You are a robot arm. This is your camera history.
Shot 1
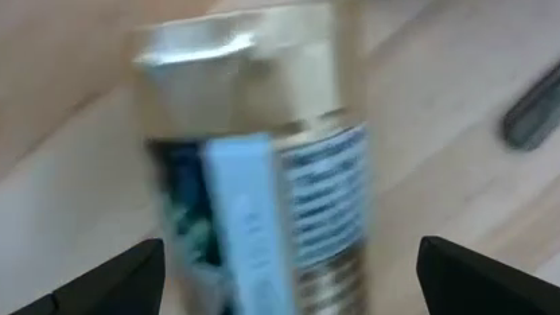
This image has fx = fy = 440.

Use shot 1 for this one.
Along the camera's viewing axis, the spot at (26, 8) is 0.12 m out.
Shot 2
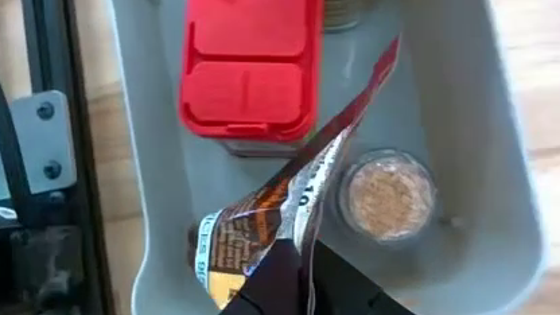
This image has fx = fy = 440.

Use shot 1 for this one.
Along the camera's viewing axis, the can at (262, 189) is 0.09 m out.
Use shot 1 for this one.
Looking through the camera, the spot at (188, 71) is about 0.09 m away.
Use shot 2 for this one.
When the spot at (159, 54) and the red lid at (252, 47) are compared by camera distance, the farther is the spot at (159, 54).
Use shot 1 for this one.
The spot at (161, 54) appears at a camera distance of 0.09 m.
